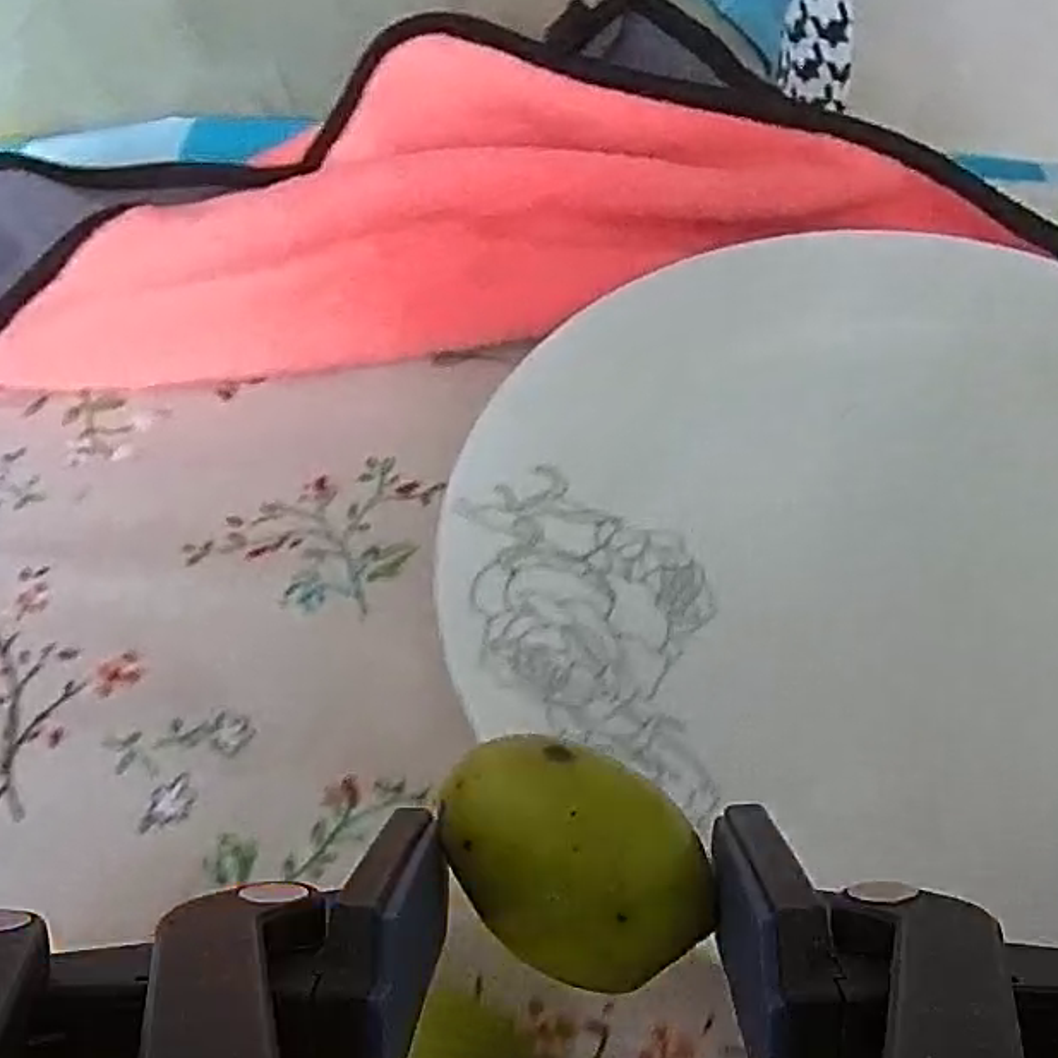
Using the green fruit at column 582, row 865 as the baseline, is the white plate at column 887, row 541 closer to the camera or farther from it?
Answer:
Farther
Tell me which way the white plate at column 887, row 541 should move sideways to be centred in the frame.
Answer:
Left
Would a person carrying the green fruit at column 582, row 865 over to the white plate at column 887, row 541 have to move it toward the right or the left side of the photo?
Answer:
Right
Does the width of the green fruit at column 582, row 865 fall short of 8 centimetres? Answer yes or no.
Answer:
Yes
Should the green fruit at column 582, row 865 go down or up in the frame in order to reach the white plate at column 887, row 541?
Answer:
Up
